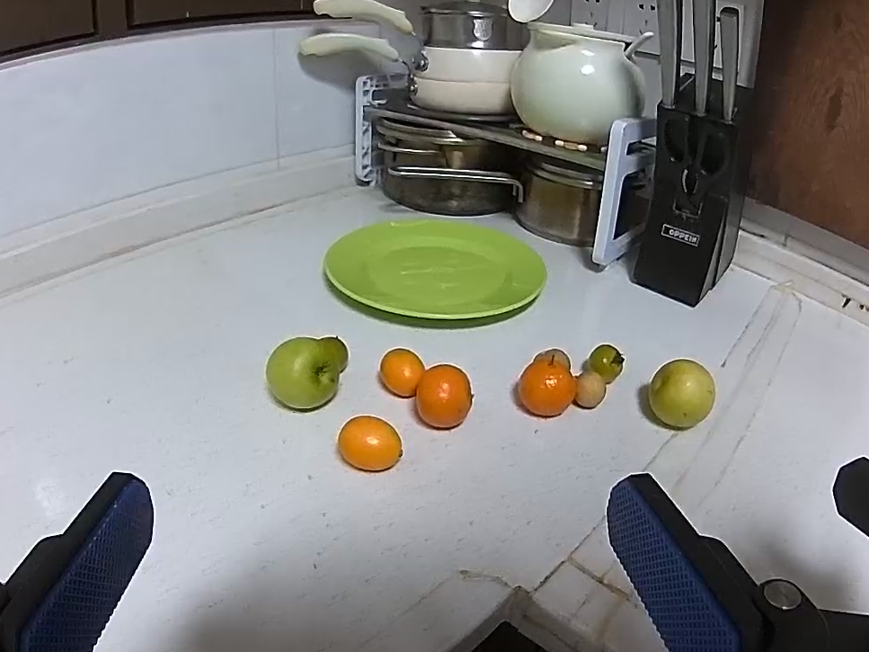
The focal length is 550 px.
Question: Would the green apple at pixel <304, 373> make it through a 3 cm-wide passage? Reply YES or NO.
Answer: NO

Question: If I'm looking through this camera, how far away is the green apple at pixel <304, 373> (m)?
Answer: 0.361 m

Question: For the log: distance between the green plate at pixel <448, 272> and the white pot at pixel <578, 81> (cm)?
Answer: 24.6 cm

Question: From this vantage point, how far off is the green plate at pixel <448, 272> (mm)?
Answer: 564 mm

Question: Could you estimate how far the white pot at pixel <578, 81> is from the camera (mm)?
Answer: 512 mm

